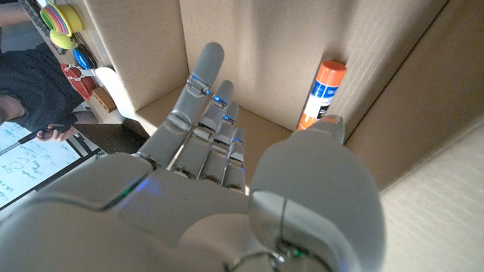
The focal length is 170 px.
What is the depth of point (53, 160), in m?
1.522
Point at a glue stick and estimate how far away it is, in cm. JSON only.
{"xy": [322, 95], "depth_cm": 20.0}
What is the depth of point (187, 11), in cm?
25.9
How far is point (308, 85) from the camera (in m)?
0.226
